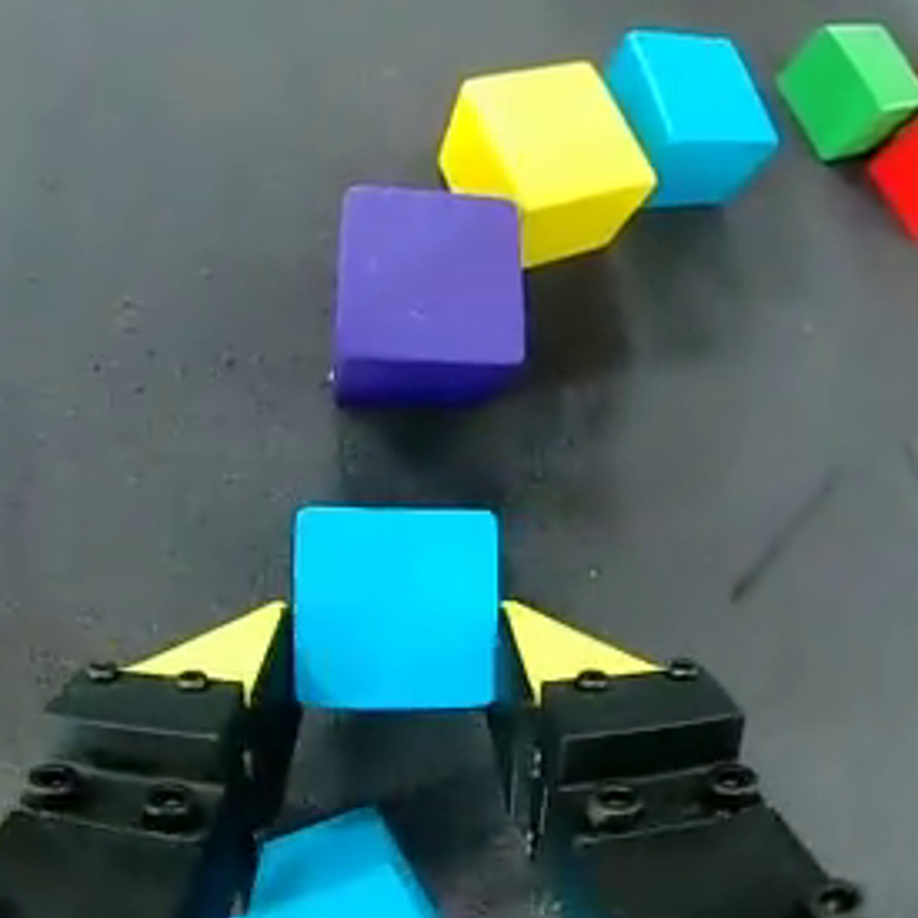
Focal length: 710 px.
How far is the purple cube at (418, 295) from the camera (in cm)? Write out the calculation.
Actual span: about 3.0 cm
Edge pixels: (335, 295), (525, 295)
Span in the image = 525 - 335 = 190 px
Distance from the camera = focal length * actual span / span in the image = 710 * 3.0 / 190 = 11.2 cm
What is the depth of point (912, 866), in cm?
11.7
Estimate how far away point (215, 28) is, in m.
0.158
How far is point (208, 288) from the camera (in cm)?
13.8
